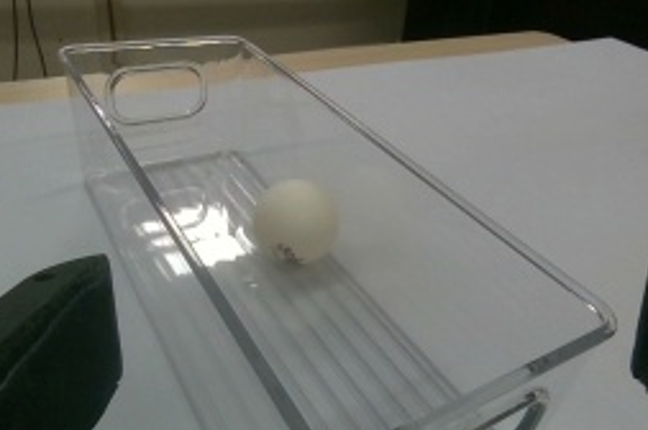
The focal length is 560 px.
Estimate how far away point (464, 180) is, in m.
0.364
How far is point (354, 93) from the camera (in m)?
0.456
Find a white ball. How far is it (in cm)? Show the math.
Location: (295, 218)
Edges: (252, 221), (336, 221)
Apparent span = 336 - 252 = 84 px
Physical span ~ 3.8 cm
Distance = focal length * physical span / apparent span = 560 * 3.8 / 84 = 25.3 cm
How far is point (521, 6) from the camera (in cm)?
132.0
